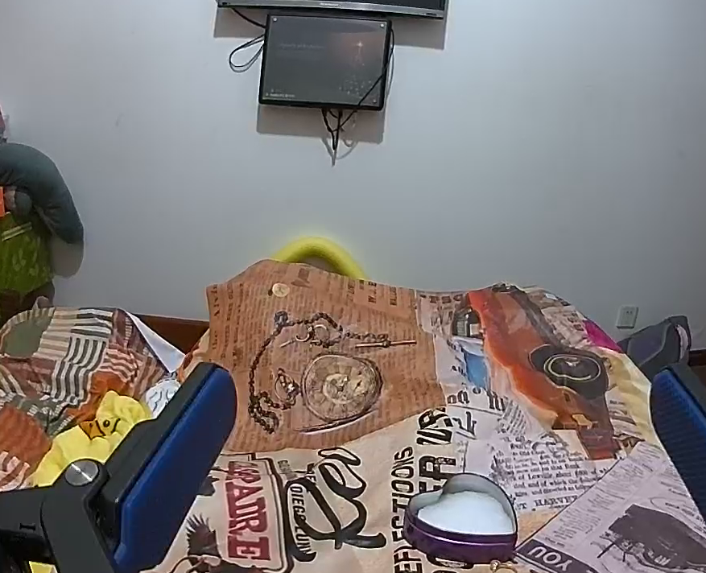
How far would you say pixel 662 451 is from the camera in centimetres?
48.8

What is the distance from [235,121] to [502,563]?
4.836 feet

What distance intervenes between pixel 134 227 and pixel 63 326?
25.44 inches

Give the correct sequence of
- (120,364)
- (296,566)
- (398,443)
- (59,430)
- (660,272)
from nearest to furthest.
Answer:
(296,566) < (398,443) < (59,430) < (120,364) < (660,272)

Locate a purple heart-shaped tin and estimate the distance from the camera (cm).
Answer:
[460,516], 41.2 cm

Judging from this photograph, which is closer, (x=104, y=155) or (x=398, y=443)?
(x=398, y=443)

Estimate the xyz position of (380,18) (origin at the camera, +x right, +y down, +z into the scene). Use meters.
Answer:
(0.060, -0.810, 1.352)

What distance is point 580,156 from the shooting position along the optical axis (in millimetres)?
1542

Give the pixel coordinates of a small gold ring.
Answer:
[502, 572]

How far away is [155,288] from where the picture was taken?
170.4 cm

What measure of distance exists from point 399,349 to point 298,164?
926mm

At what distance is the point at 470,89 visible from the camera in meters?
1.478

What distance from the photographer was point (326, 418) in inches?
28.58

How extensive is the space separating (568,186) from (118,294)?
168.3cm

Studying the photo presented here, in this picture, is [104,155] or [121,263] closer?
[104,155]

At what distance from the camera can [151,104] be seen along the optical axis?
149.5cm

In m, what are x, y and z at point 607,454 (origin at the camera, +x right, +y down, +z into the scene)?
(0.287, 0.207, 0.503)

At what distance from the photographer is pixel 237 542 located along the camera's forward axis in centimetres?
39.2

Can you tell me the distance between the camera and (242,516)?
42.3 centimetres
